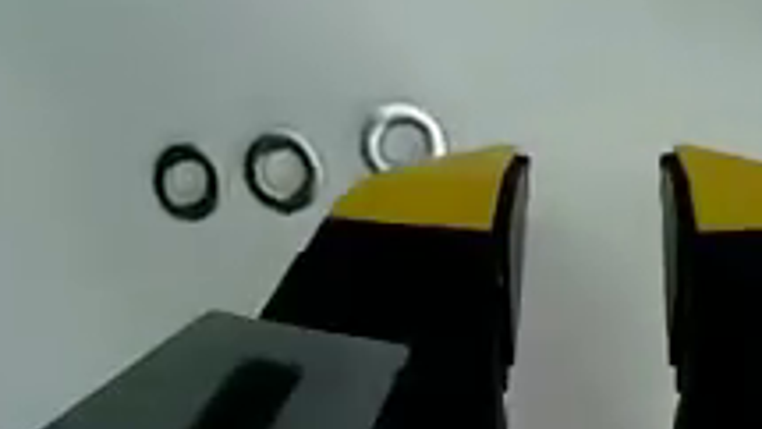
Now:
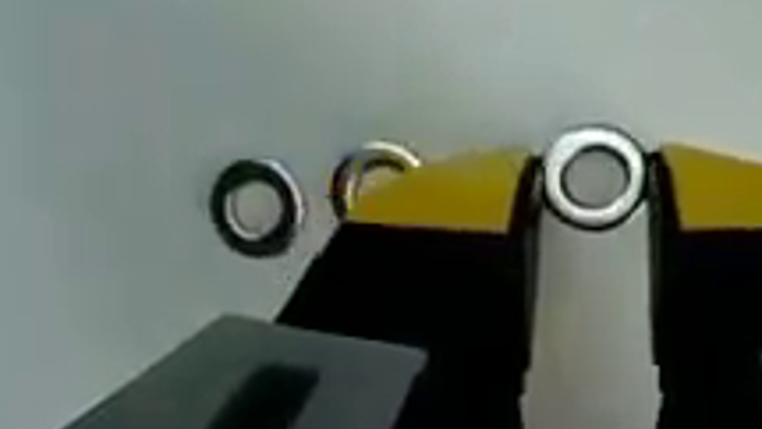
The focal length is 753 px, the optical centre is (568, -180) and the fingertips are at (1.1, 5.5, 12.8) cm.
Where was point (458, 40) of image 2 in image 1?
[342, 49]
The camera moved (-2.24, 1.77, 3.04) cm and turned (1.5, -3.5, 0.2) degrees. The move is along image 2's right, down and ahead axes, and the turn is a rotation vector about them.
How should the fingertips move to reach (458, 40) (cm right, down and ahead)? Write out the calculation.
In image 1: (342, 49)
Lens distortion: too large to triangulate
Estimated depth ~ 13.7 cm
Right of the camera ~ -2.1 cm
Down from the camera ~ 4.2 cm
From the fingertips = (right, down, depth) - fingertips = (-2.1, 4.2, 13.7) - (1.1, 5.5, 12.8) = (-3.2, -1.3, 0.9) cm
Between the fingers? maybe
